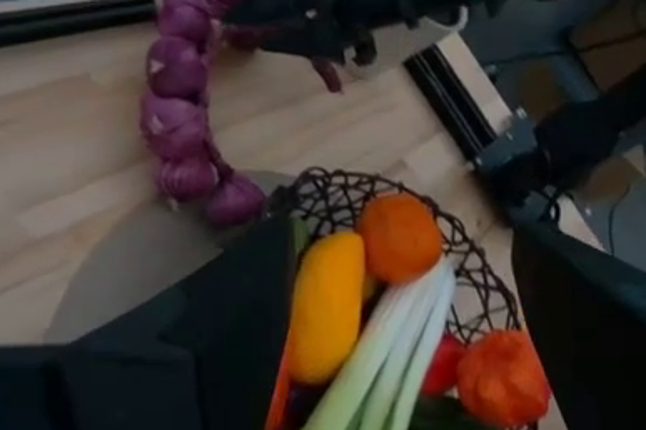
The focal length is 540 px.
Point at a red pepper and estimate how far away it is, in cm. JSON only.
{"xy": [441, 379], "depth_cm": 44.7}
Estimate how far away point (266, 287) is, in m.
0.083
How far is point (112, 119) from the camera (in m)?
0.457
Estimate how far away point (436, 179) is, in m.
0.697
